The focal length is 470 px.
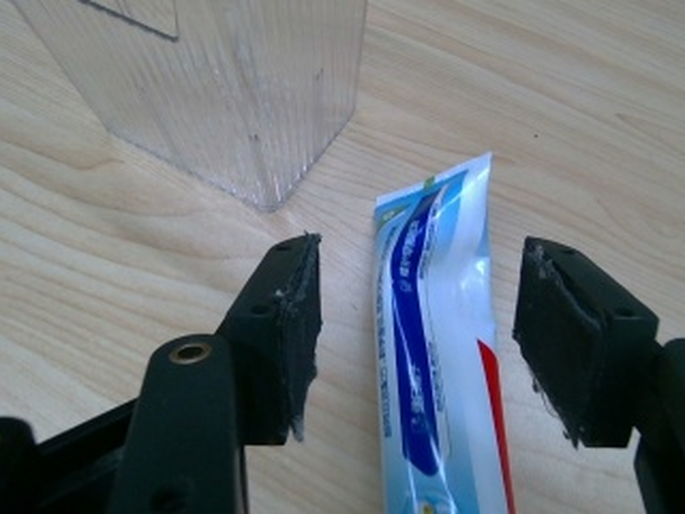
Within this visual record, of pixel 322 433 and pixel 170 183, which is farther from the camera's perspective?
pixel 170 183

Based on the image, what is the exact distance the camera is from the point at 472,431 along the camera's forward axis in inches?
5.49

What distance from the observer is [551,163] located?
0.225 m

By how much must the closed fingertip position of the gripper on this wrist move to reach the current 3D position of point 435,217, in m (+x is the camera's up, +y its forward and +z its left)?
(0.021, 0.058, -0.016)

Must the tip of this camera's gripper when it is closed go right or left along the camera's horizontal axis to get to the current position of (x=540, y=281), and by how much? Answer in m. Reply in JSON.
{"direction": "right", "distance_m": 0.020}

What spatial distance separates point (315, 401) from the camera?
17.4 cm

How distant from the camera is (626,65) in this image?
0.258 metres

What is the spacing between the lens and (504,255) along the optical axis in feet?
0.661

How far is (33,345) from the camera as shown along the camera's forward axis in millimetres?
186

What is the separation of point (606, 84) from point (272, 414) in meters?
0.267

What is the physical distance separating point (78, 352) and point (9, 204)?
8.0 centimetres

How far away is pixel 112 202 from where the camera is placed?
0.215 meters

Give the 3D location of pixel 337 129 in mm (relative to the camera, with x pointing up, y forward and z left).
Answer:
(62, 227, 2)

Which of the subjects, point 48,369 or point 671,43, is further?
point 671,43

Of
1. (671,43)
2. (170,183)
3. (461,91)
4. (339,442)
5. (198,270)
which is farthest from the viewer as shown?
(671,43)

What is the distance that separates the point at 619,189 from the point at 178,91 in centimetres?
20.1

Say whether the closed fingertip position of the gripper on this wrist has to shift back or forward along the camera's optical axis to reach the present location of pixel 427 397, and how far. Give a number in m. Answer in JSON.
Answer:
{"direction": "forward", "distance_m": 0.031}

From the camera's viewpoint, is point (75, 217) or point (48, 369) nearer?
point (48, 369)

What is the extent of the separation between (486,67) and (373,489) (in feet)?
0.728

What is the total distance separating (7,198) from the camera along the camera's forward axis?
0.217 m

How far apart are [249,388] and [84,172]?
0.618 feet

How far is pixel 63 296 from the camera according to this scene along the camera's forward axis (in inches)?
7.68

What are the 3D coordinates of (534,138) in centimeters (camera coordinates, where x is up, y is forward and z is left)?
(6.1, 23.2, -9.9)

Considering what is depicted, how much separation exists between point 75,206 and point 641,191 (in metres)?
0.264

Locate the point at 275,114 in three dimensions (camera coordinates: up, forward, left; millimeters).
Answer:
(50, 167, 23)

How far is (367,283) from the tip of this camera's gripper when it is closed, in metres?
0.085

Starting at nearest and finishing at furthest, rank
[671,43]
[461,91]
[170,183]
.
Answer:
[170,183]
[461,91]
[671,43]
